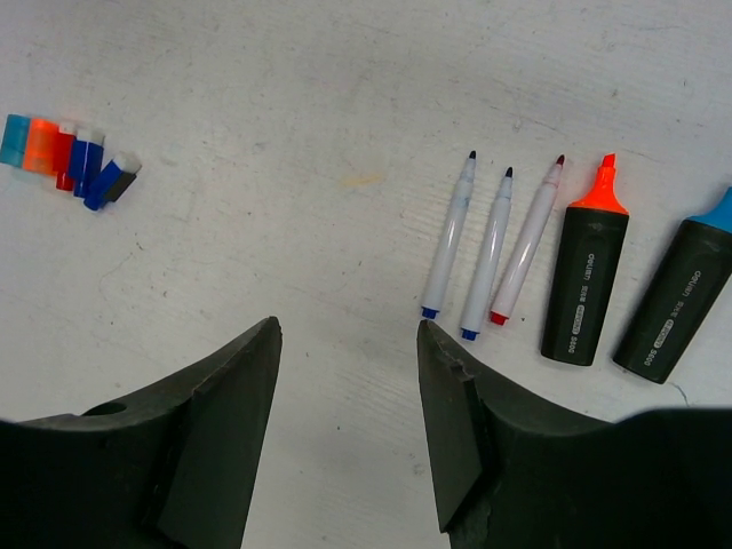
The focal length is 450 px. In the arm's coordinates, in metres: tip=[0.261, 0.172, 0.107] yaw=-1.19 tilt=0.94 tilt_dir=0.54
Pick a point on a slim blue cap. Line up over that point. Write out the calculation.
Slim blue cap: pixel (18, 125)
Where the gripper would land: (391, 318)
Gap right in the picture ≈ -0.226 m
Gap up in the picture ≈ 0.113 m
Picture right, in the arm's axes = (cos(yaw), sin(yaw)) = (cos(-1.19), sin(-1.19)) = (0.372, -0.928)
Picture up, in the arm's axes = (-sin(yaw), cos(yaw)) = (0.928, 0.372)
Move = gap right × picture right + gap up × picture up = -0.226 × (0.372, -0.928) + 0.113 × (0.928, 0.372) = (0.021, 0.252) m
New position = tip + move = (0.261, 0.172) + (0.021, 0.252) = (0.282, 0.424) m
Distance to move = √(0.021² + 0.252²) = 0.253 m
Lined up before moving (within 0.02 m)? 0.253 ≥ 0.02, so no
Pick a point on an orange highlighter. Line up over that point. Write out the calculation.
Orange highlighter: pixel (596, 220)
Where the gripper would land: (391, 318)
Gap right in the picture ≈ 0.098 m
Gap up in the picture ≈ 0.047 m
Picture right, in the arm's axes = (cos(yaw), sin(yaw)) = (cos(-1.19), sin(-1.19)) = (0.372, -0.928)
Picture up, in the arm's axes = (-sin(yaw), cos(yaw)) = (0.928, 0.372)
Move = gap right × picture right + gap up × picture up = 0.098 × (0.372, -0.928) + 0.047 × (0.928, 0.372) = (0.080, -0.073) m
New position = tip + move = (0.261, 0.172) + (0.080, -0.073) = (0.341, 0.099) m
Distance to move = √(0.080² + (-0.073)²) = 0.108 m
Lined up before moving (within 0.02 m)? 0.108 ≥ 0.02, so no
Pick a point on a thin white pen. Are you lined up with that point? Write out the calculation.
Thin white pen: pixel (476, 305)
Where the gripper would land: (391, 318)
Gap right in the picture ≈ 0.044 m
Gap up in the picture ≈ 0.007 m
Picture right, in the arm's axes = (cos(yaw), sin(yaw)) = (cos(-1.19), sin(-1.19)) = (0.372, -0.928)
Picture up, in the arm's axes = (-sin(yaw), cos(yaw)) = (0.928, 0.372)
Move = gap right × picture right + gap up × picture up = 0.044 × (0.372, -0.928) + 0.007 × (0.928, 0.372) = (0.023, -0.038) m
New position = tip + move = (0.261, 0.172) + (0.023, -0.038) = (0.284, 0.134) m
Distance to move = √(0.023² + (-0.038)²) = 0.044 m
Lined up (within 0.02 m)? 0.044 ≥ 0.02, so no
